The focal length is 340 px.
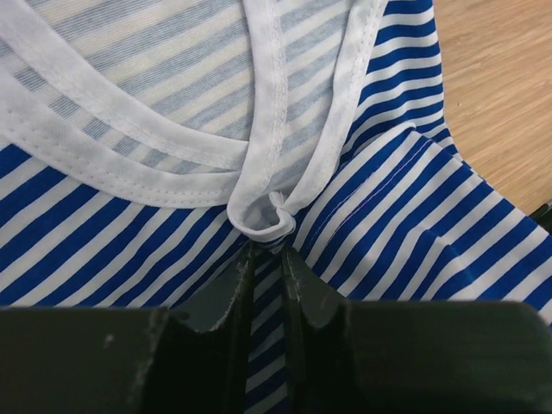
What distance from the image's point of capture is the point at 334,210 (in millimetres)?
140

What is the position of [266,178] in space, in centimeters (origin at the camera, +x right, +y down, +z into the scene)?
(-0.4, -1.2, 13.8)

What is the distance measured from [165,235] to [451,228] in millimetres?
107

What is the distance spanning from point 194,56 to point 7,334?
99mm

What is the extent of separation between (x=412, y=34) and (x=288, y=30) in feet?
0.193

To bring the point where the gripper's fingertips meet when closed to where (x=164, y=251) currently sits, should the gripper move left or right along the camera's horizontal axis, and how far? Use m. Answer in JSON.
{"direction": "left", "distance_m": 0.040}

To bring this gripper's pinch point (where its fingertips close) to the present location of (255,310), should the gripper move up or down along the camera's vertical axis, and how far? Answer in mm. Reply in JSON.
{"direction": "down", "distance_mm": 23}

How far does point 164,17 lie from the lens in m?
0.100

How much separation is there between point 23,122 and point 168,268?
0.069 m

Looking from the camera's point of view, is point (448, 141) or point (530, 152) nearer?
point (448, 141)

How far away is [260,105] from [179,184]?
4.2 cm

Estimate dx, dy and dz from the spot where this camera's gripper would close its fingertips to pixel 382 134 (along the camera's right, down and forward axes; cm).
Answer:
(5.1, -5.2, 0.3)

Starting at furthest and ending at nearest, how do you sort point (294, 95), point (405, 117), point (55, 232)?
1. point (405, 117)
2. point (294, 95)
3. point (55, 232)

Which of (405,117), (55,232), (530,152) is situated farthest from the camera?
(530,152)

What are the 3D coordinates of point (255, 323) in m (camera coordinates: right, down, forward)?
(-0.008, 0.045, 0.134)

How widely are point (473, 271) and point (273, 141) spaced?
0.086 m

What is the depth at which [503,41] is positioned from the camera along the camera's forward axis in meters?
0.186

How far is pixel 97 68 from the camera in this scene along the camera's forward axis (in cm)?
9.6

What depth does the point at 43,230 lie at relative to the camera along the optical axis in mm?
105

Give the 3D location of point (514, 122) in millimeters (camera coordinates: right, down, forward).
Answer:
(163, -59, 230)

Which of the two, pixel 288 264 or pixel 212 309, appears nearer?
pixel 212 309

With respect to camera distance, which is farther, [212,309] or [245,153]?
[245,153]

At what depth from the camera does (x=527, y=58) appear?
0.674 feet

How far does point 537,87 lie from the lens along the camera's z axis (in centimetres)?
22.7

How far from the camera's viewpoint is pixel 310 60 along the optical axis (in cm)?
12.9

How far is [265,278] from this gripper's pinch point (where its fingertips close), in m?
0.013

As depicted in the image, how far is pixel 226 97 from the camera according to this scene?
0.120 m
